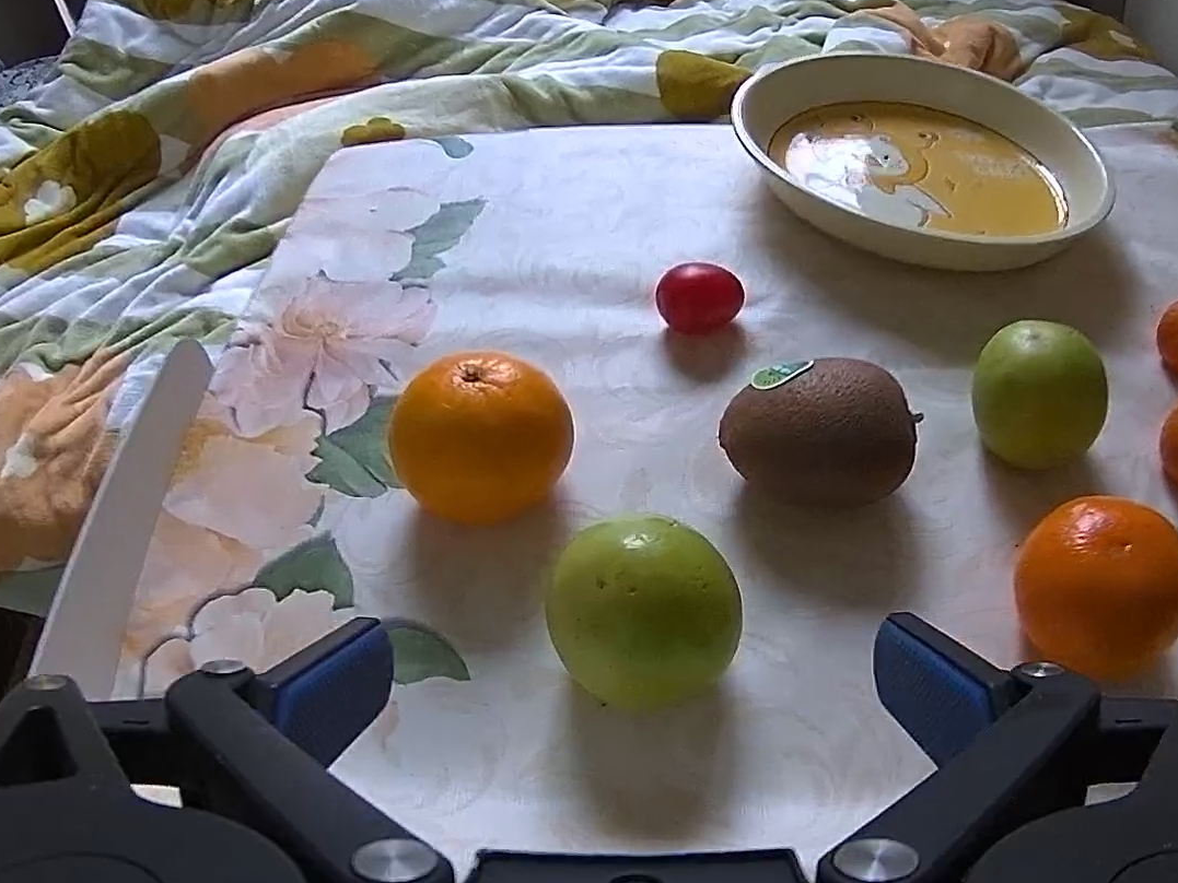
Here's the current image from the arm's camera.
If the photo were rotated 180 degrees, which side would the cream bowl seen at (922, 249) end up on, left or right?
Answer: left
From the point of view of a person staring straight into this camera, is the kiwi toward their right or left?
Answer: left
